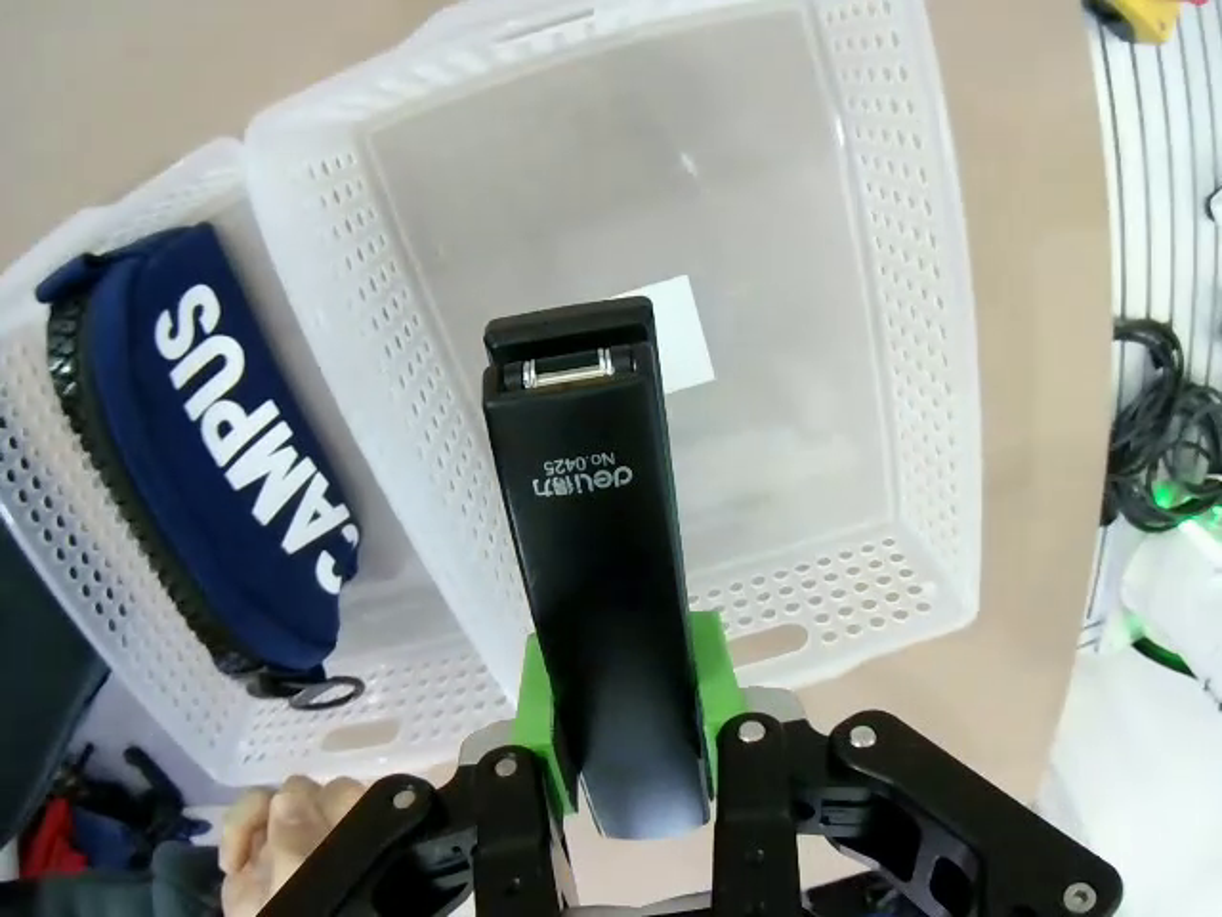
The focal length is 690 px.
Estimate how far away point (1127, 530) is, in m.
0.530
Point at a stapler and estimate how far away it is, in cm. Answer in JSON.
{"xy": [596, 554], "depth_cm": 11.1}
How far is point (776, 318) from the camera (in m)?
0.290
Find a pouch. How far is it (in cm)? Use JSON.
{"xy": [220, 449], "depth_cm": 24.7}
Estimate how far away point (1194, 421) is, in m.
0.455
